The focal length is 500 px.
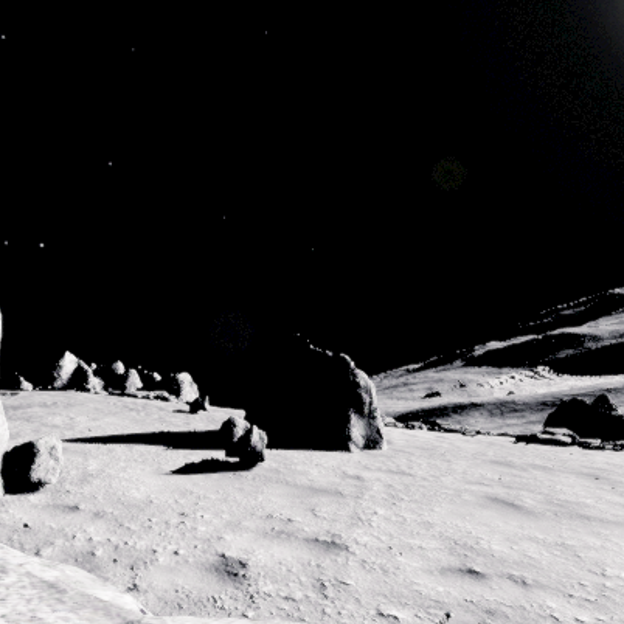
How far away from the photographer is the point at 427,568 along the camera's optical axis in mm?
4775

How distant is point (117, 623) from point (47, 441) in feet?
16.6

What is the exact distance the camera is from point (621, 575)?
15.4ft

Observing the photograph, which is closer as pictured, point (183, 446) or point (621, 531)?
point (621, 531)

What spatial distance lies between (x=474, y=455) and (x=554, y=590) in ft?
26.8

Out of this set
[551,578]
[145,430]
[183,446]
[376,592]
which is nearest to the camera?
[376,592]

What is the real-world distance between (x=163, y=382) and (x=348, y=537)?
33.1 meters

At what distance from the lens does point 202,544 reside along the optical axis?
209 inches

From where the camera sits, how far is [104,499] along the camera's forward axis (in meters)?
6.58

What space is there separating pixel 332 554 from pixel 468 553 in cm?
135

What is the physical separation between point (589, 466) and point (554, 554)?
7.15 meters

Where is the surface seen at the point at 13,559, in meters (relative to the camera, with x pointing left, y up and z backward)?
(1.60, -1.31, -3.10)

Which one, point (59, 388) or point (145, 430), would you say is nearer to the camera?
point (145, 430)

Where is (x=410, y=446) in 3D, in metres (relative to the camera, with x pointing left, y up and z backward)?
(-2.68, -3.45, -13.53)

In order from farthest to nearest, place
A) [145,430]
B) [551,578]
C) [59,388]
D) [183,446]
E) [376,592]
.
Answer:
[59,388], [145,430], [183,446], [551,578], [376,592]

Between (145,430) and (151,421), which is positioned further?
(151,421)

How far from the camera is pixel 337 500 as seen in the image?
23.3ft

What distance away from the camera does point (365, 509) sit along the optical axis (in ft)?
21.9

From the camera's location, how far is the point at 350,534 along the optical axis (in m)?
5.69

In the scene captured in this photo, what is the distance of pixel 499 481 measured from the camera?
880 centimetres

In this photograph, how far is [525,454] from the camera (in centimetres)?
1289

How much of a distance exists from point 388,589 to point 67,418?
1065 cm

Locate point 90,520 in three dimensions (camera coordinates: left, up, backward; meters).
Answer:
(2.27, -2.12, -5.81)
